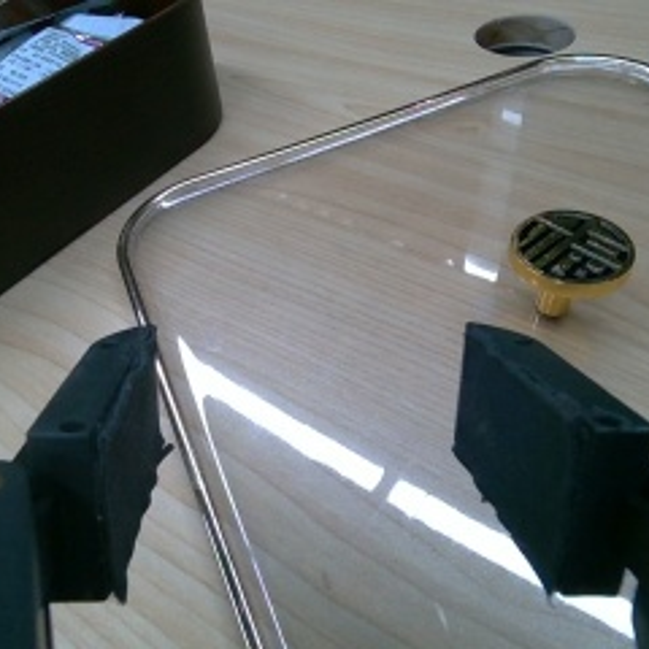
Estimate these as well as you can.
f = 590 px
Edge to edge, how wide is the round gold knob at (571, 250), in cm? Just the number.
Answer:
3.3
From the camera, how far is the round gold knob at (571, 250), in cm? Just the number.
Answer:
16.8
